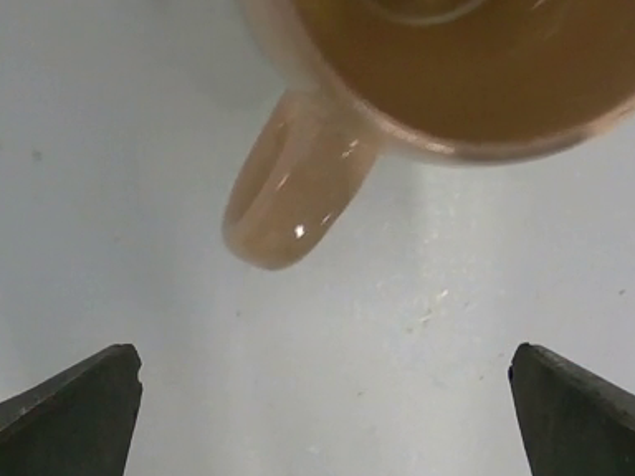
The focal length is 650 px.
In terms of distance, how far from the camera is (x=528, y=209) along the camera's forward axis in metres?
0.215

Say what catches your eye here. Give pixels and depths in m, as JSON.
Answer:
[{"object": "tan mug", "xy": [488, 4], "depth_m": 0.178}]

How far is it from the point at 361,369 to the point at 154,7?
0.454ft

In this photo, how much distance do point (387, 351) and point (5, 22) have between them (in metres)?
0.160

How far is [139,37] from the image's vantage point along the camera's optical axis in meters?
0.192

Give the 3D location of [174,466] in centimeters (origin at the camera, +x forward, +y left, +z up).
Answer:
(25.1, 5.7, -9.1)

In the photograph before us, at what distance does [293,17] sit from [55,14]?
0.364 feet

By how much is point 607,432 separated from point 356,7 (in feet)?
0.433

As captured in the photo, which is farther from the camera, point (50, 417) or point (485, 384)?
point (485, 384)

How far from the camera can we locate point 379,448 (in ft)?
0.824

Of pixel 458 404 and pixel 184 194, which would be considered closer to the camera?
pixel 184 194

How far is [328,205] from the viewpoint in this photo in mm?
132

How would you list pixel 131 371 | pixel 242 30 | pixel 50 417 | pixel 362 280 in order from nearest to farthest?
pixel 50 417 < pixel 131 371 < pixel 242 30 < pixel 362 280

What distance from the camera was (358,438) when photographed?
249mm

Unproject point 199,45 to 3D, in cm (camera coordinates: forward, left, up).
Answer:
(19.3, 3.4, 5.6)

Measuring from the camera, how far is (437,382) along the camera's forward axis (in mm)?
240

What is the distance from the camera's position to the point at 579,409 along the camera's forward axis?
0.354 feet

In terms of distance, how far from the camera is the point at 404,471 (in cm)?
25.6
